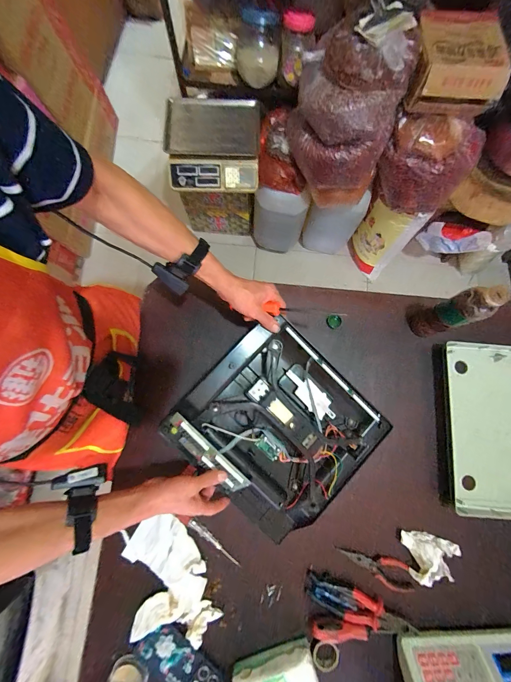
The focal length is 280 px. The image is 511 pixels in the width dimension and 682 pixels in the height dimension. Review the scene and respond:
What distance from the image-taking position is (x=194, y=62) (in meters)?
0.979

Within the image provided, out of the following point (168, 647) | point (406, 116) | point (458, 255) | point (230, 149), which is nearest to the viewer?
point (168, 647)

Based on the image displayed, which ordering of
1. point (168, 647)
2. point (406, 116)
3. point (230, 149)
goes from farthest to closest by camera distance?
point (230, 149) > point (406, 116) > point (168, 647)

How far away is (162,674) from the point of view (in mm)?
529

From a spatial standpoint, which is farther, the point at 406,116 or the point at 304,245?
the point at 304,245

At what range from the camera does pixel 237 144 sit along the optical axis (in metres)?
0.988

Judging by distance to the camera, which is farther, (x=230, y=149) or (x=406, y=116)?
(x=230, y=149)

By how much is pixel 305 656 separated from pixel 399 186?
1.257m

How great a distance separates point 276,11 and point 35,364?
1173 mm

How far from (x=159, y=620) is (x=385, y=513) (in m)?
0.469

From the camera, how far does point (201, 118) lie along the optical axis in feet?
3.261

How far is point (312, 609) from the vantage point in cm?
54.1

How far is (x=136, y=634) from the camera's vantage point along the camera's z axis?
0.516 meters

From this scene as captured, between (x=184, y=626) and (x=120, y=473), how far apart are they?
0.973 feet

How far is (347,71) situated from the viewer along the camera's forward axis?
719 millimetres

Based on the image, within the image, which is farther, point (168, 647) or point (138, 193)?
point (168, 647)

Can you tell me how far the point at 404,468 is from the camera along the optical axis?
23.83 inches

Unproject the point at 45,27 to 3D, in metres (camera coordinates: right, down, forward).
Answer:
(-0.805, -1.202, 1.054)

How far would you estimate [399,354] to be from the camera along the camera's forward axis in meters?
0.639

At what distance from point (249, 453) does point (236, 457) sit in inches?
1.33

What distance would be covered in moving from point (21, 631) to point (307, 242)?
6.079ft

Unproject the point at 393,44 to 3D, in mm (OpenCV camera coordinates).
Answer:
(331, -708, 652)

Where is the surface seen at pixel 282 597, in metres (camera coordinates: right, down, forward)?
(0.051, 0.480, 0.550)
